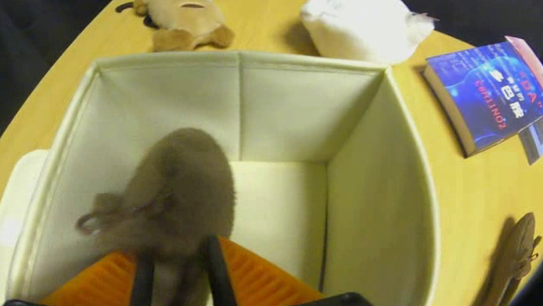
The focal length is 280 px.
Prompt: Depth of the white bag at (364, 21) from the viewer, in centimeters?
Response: 29.4 cm

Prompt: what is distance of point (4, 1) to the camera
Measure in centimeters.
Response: 36.9 cm

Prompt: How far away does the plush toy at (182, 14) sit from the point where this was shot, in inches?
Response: 13.2 in

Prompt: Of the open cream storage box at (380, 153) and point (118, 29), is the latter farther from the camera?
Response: yes

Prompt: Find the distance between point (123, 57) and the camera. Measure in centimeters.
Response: 14.2 cm

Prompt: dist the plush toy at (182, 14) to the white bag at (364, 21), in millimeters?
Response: 245 mm

